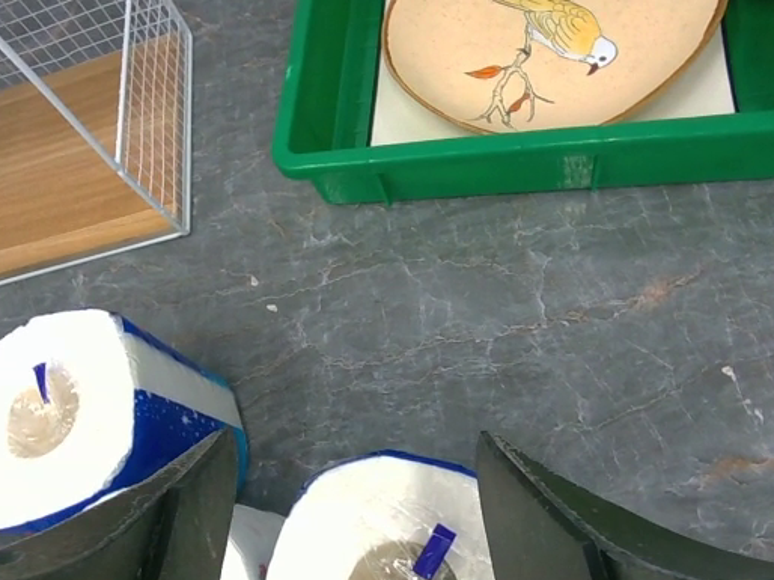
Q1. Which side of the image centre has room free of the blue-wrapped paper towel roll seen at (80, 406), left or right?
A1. right

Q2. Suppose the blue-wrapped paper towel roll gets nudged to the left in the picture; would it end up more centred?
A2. no

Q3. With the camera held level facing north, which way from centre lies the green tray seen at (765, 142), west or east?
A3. east

